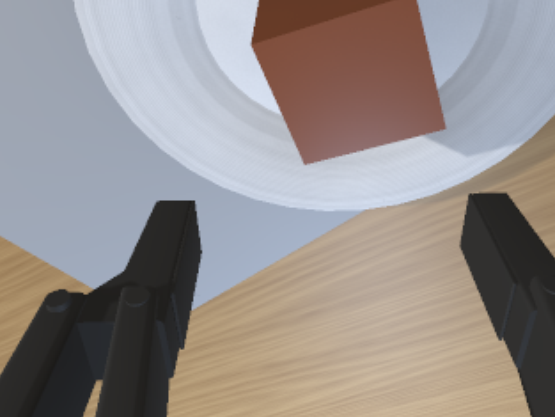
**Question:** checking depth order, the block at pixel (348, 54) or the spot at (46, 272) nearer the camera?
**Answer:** The block at pixel (348, 54).

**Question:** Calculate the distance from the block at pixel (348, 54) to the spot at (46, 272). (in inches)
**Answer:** About 9.6 inches.

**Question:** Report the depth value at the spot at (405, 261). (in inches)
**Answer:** About 12.2 inches.

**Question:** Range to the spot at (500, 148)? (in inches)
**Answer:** About 9.1 inches.

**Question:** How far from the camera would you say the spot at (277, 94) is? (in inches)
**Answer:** About 6.8 inches.

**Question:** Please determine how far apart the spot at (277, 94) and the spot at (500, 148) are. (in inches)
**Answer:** About 4.4 inches.

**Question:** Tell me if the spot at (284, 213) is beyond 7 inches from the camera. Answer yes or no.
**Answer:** Yes.

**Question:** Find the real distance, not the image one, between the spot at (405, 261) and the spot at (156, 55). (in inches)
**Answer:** About 7.0 inches.

